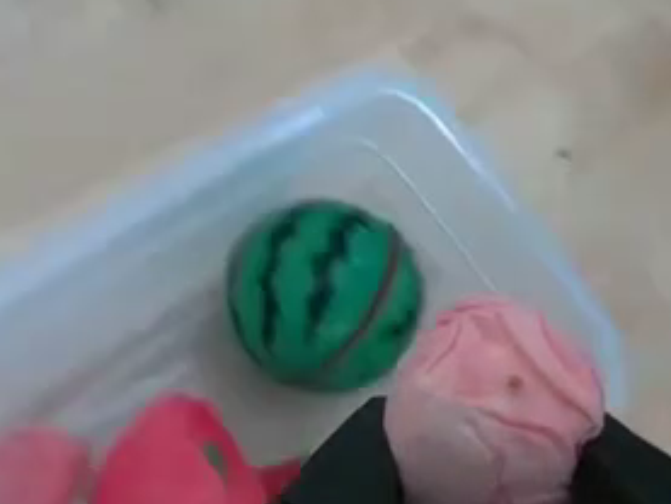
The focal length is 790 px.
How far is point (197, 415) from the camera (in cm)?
21.7
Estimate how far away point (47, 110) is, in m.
0.259
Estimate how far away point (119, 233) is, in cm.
17.9
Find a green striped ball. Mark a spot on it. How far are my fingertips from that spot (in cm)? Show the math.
Where the fingertips would meet: pixel (495, 444), depth ~ 11.0 cm
Green striped ball: pixel (325, 294), depth ~ 21.9 cm
Ahead = object depth - fingertip depth = 21.9 - 11.0 = 10.9 cm
Right of the fingertips ~ -3.7 cm
Down from the fingertips ~ -2.3 cm
Distance = sqrt(ahead**2 + right**2 + down**2) = sqrt(10.9**2 + (-3.7)**2 + (-2.3)**2) = 11.7 cm
